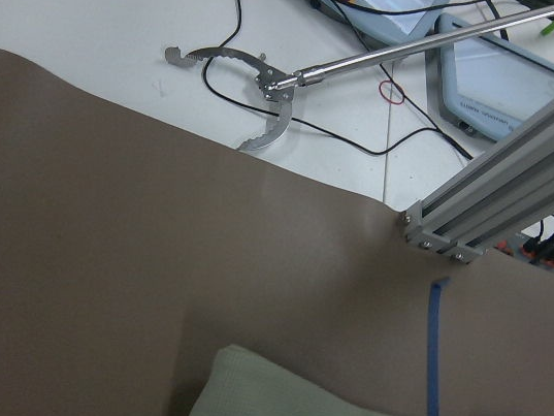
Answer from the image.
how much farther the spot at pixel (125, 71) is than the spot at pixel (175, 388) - 9.1 inches
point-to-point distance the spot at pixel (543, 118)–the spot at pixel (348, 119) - 13.1 inches
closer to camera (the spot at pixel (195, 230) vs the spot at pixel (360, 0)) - the spot at pixel (195, 230)
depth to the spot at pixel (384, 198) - 22.6 inches
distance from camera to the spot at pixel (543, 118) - 11.7 inches
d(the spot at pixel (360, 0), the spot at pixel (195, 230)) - 19.7 inches
